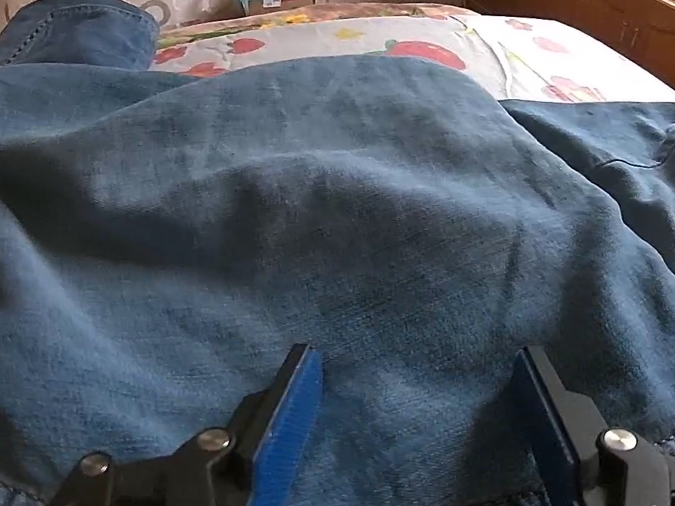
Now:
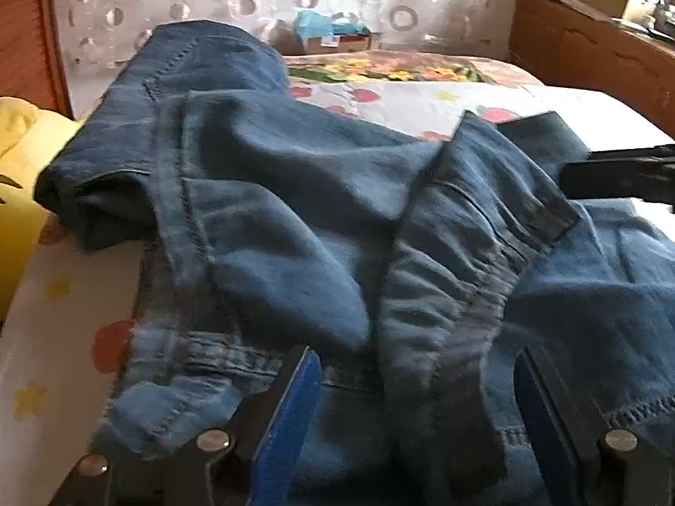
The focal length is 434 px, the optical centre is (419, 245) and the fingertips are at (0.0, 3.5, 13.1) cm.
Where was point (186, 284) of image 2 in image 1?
out of view
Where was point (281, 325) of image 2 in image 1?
out of view
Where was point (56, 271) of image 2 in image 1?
out of view
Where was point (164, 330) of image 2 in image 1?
out of view
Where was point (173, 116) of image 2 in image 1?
out of view
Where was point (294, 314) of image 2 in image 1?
out of view
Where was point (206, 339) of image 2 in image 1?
out of view
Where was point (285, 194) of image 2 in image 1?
[19, 202]
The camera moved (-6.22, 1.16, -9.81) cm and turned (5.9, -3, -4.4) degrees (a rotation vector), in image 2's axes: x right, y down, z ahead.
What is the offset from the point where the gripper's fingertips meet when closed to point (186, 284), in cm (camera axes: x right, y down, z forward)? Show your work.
Same point in image 1: out of view, so can't triangulate
Depth ≈ 16.1 cm
Right of the camera ≈ -9.7 cm
Down from the camera ≈ 1.6 cm
From the fingertips = (right, down, depth) − fingertips = (-9.7, 1.6, 16.1) − (0.0, 3.5, 13.1) = (-9.7, -1.9, 3.0) cm
Between the fingers? no
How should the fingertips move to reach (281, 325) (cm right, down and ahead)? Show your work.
Same point in image 1: out of view, so can't triangulate
Depth ≈ 15.2 cm
Right of the camera ≈ -5.1 cm
Down from the camera ≈ 2.9 cm
From the fingertips = (right, down, depth) − fingertips = (-5.1, 2.9, 15.2) − (0.0, 3.5, 13.1) = (-5.1, -0.6, 2.1) cm
Between the fingers? no
